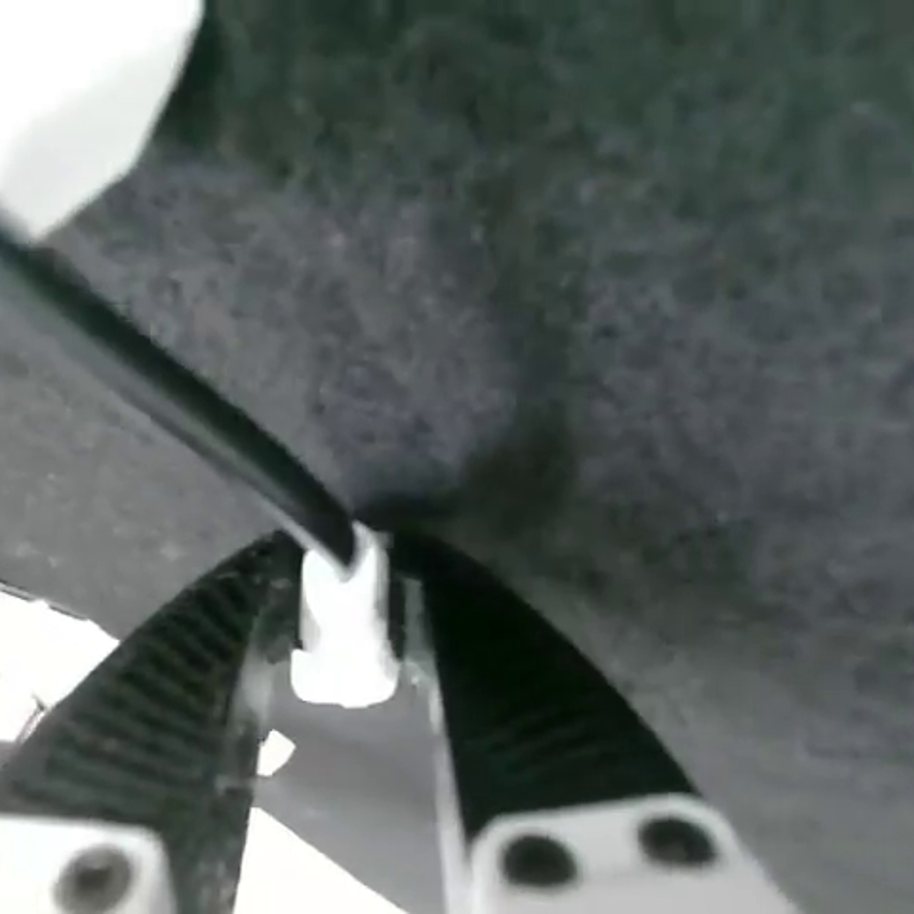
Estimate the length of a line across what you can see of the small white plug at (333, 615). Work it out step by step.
Real size ≈ 1.2 cm
Edge pixels: (301, 615), (389, 615)
Apparent size = 389 − 301 = 88 px
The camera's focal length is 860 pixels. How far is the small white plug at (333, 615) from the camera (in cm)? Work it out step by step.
Distance from the camera = focal length × real size ÷ apparent size = 860 × 1.2 ÷ 88 = 11.7 cm
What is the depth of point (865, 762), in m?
0.129
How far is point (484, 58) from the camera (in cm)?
6.7
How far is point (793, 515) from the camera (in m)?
0.093
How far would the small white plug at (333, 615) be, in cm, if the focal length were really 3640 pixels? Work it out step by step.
Distance from the camera = focal length × real size ÷ apparent size = 3640 × 1.2 ÷ 88 = 49.6 cm
